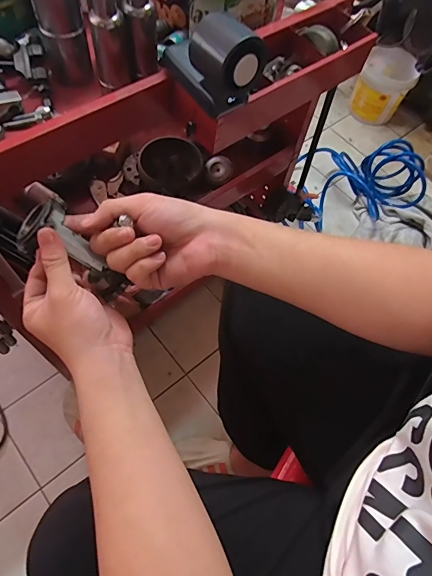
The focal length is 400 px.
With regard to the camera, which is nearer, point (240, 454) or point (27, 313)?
point (27, 313)

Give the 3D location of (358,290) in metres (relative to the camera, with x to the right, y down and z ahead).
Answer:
(0.128, 0.002, 0.359)

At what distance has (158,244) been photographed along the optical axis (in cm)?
35.8

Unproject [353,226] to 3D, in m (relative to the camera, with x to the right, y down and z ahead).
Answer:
(0.464, -0.208, 1.341)

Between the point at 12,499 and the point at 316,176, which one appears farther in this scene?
the point at 316,176

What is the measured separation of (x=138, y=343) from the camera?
3.515 feet

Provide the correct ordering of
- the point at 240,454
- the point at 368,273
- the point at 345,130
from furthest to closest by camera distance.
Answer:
the point at 345,130, the point at 240,454, the point at 368,273

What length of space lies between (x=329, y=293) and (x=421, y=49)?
60.30 inches

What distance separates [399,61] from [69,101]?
145.8cm

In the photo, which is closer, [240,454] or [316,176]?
[240,454]

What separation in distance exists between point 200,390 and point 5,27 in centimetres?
82.0

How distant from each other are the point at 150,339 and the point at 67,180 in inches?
18.20

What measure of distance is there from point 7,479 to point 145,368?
1.257ft

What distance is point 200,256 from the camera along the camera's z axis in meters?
0.367

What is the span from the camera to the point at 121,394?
350mm

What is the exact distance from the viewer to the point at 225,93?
41.2 centimetres

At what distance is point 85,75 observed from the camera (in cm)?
53.7

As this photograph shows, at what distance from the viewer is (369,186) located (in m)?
1.331

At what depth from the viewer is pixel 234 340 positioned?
0.576 meters

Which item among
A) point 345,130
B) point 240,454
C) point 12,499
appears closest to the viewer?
point 240,454

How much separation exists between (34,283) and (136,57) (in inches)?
12.50

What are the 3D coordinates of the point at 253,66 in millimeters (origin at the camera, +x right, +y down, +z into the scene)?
(37, -218, 390)

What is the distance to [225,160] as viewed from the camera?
0.847 m
